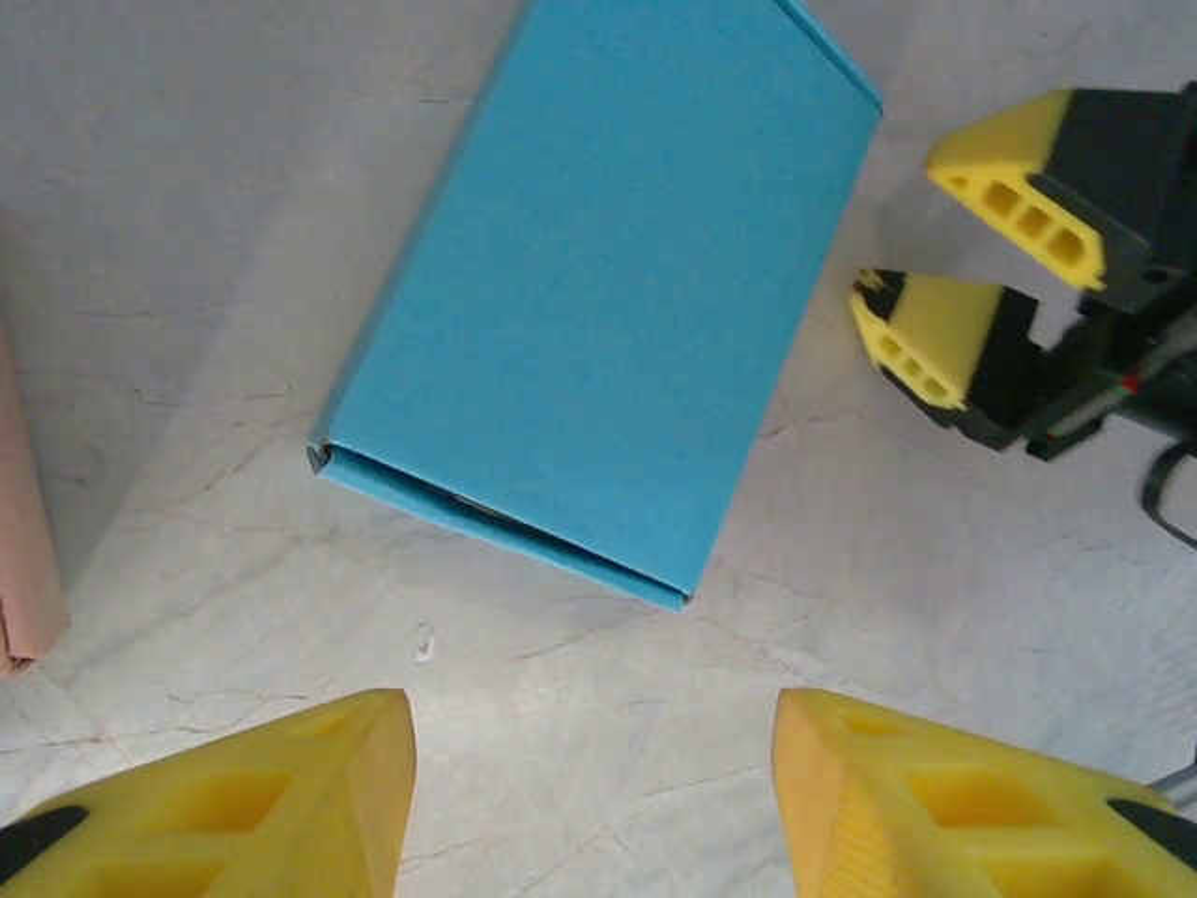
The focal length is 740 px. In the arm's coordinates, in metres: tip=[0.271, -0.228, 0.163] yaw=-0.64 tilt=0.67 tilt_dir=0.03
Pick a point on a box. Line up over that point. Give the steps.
Box: at (563, 365)
Going straight down, the gripper lands at: (329, 549)
Offset right in the picture ≈ 0.058 m
Offset up in the picture ≈ 0.052 m
Picture right, in the arm's axes = (cos(yaw), sin(yaw)) = (cos(-0.64), sin(-0.64)) = (0.802, -0.597)
Picture up, in the arm's axes = (-sin(yaw), cos(yaw)) = (0.597, 0.802)
Move = offset right * picture right + offset up * picture up = 0.058 * (0.802, -0.597) + 0.052 * (0.597, 0.802) = (0.078, 0.007) m
Goal = tip + move = (0.271, -0.228) + (0.078, 0.007) = (0.349, -0.221) m
Length of the move = sqrt(0.078^2 + 0.007^2) = 0.078 m
Lined up already (within 0.02 m)? 0.078 >= 0.02, so no
